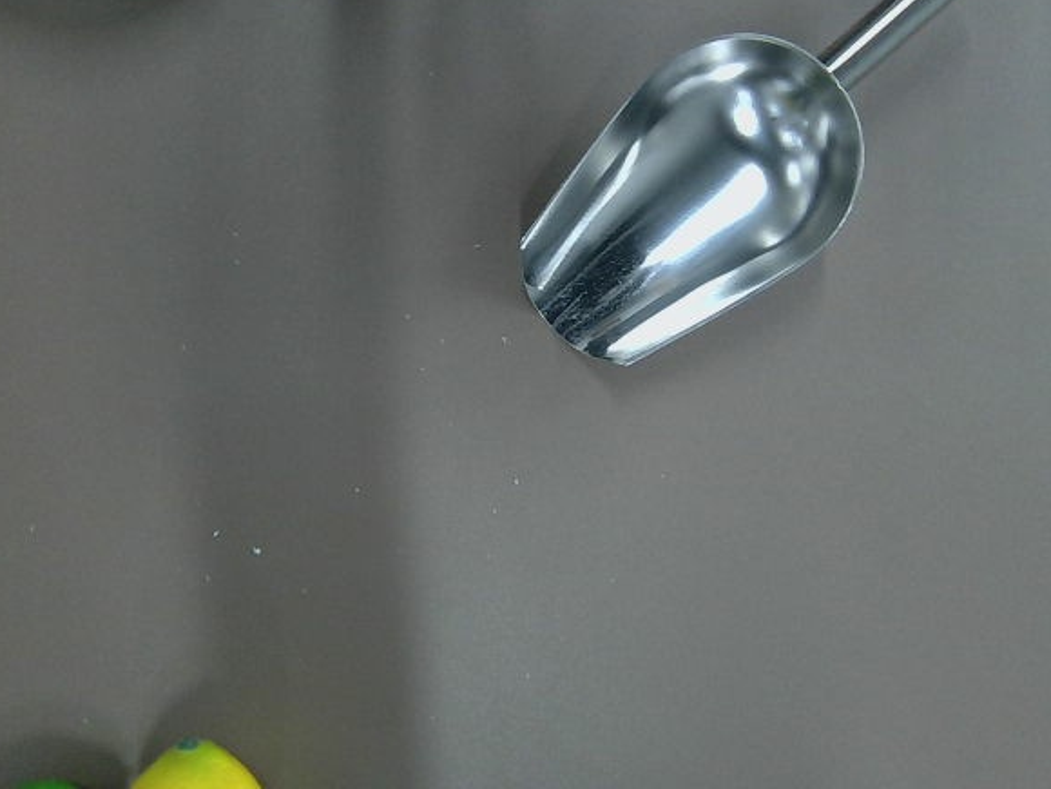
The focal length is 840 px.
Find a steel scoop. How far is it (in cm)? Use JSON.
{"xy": [693, 200], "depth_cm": 34.8}
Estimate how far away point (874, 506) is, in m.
0.376
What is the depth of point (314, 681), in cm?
37.2
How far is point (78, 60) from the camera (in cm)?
36.5
